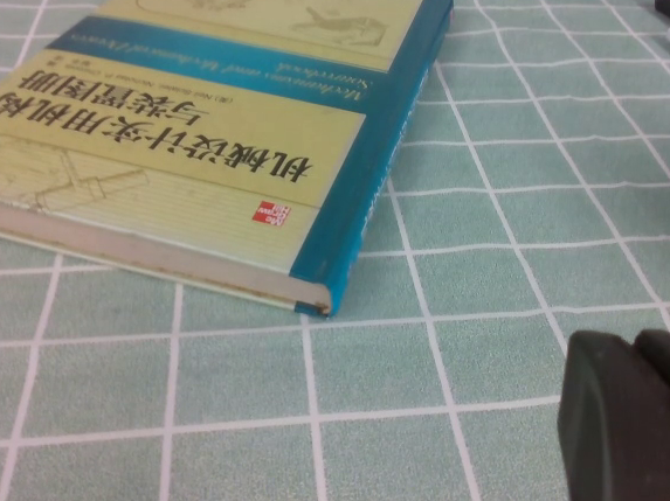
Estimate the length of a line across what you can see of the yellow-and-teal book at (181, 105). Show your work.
Physical size ≈ 19.2 cm
Edge pixels: (20, 66), (391, 156)
Apparent size = √((391 − 20)² + (156 − 66)²) = 382 px
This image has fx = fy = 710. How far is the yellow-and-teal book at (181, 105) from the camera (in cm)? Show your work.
Distance from the camera = focal length × physical size ÷ apparent size = 710 × 19.2 ÷ 382 = 35.7 cm
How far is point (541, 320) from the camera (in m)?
0.28
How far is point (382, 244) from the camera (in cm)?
31.1
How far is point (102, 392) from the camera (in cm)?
24.9
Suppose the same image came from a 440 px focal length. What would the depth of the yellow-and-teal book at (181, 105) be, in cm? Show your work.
Distance from the camera = focal length × physical size ÷ apparent size = 440 × 19.2 ÷ 382 = 22.1 cm
